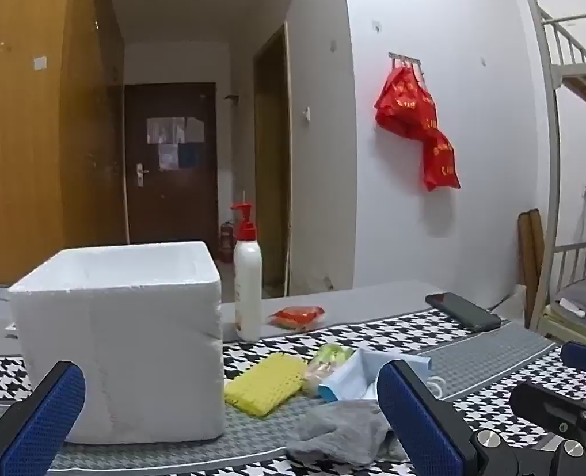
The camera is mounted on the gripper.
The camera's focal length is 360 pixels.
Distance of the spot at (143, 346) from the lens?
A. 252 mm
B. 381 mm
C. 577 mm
A. 252 mm
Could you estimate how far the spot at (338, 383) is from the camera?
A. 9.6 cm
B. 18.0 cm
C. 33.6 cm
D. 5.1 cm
C. 33.6 cm
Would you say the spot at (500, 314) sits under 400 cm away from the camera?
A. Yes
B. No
A. Yes
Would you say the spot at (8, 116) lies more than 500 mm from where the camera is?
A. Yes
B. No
A. Yes
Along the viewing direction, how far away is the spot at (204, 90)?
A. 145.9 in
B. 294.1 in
A. 145.9 in
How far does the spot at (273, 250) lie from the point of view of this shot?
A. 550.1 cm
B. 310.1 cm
B. 310.1 cm
